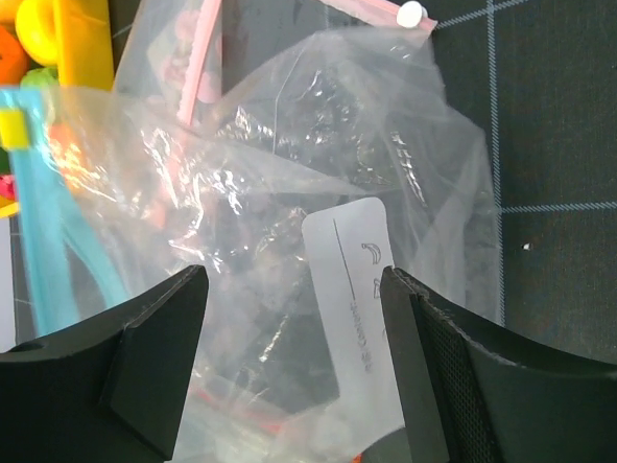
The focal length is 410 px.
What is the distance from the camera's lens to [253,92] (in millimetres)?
318

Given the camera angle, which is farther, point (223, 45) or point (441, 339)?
point (223, 45)

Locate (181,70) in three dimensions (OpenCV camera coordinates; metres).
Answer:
(-0.109, -0.137, 0.344)

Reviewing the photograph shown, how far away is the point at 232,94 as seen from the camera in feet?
1.043

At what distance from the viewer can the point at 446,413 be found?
0.087 metres

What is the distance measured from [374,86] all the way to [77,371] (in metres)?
0.256

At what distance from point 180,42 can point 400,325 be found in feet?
1.071

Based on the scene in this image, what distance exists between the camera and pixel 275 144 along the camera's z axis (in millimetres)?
313

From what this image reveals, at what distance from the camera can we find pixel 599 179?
193mm

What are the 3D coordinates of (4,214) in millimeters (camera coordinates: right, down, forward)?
(-381, -21, 499)

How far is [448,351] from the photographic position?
87mm

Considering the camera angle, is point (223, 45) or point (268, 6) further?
point (223, 45)

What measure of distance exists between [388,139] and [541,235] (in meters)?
0.112

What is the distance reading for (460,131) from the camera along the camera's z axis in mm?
229

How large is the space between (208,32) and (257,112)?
0.076 meters

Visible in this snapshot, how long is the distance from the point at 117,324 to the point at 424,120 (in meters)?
0.226

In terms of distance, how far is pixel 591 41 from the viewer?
19.2 cm

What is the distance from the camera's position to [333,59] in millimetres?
284

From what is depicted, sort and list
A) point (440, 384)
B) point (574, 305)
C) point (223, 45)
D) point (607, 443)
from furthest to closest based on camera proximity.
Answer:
1. point (223, 45)
2. point (574, 305)
3. point (440, 384)
4. point (607, 443)

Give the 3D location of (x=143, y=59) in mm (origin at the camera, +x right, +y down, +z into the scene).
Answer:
(-156, -163, 378)

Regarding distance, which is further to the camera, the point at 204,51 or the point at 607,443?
the point at 204,51

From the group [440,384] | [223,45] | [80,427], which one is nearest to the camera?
[80,427]

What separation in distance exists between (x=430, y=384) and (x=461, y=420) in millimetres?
17
